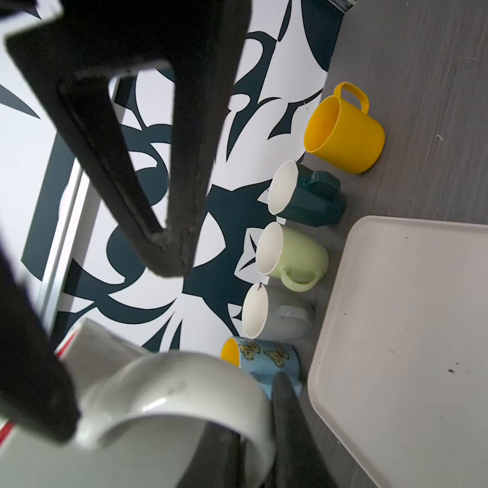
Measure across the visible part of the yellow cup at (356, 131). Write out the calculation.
Actual size ≈ 11.4 cm
Edge pixels: (315, 110), (383, 145)
Size in the image = √((383 - 315)² + (145 - 110)²) = 76 px
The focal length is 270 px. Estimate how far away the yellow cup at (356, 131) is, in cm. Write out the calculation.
Depth = focal length · actual size / size in the image = 270 · 11.4 / 76 = 40.5 cm
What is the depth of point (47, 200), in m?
0.486
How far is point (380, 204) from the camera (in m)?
0.398
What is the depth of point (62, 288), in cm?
50.4
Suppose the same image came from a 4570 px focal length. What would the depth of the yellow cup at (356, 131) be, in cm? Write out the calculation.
Depth = focal length · actual size / size in the image = 4570 · 11.4 / 76 = 685.5 cm
